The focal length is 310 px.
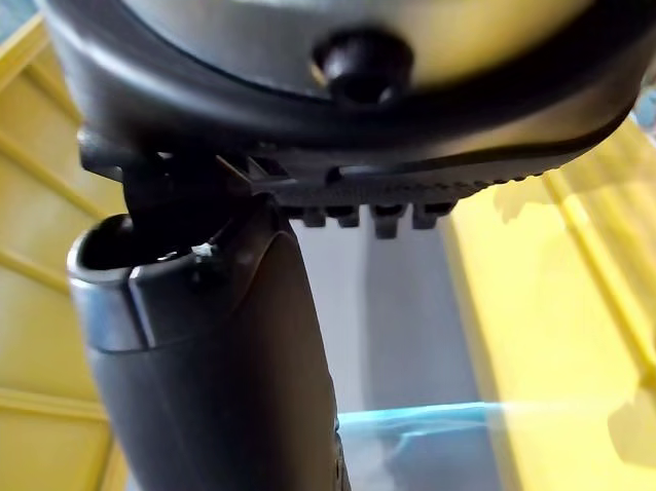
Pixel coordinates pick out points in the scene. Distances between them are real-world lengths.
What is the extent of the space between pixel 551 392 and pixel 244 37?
24.6cm

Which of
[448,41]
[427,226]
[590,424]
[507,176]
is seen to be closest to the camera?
[448,41]

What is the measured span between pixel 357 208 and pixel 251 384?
61 mm

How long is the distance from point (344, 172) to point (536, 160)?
0.040 m

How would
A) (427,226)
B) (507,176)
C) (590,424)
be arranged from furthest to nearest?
(590,424) > (427,226) > (507,176)

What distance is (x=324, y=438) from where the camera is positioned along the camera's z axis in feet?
0.272

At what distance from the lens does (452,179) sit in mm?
70

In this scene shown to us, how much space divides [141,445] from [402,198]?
0.257 feet

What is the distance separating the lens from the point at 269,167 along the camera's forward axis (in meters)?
0.073

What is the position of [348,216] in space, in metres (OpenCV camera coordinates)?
(0.006, -0.009, 0.098)

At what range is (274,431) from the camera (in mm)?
66

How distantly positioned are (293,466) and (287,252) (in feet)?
0.163

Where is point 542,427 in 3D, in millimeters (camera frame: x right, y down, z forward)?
(138, 118, 193)

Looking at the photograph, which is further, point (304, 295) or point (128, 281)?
point (304, 295)

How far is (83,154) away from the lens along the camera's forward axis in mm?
69

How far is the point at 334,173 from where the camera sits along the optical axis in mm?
68

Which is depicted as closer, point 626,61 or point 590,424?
point 626,61

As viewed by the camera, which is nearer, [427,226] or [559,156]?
[559,156]

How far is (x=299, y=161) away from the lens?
6.3 centimetres

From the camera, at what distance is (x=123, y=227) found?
69 mm

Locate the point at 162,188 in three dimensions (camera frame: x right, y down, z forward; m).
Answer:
(-0.036, -0.012, 0.069)

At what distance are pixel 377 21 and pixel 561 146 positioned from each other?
1.80 inches

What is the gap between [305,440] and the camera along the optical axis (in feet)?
0.243
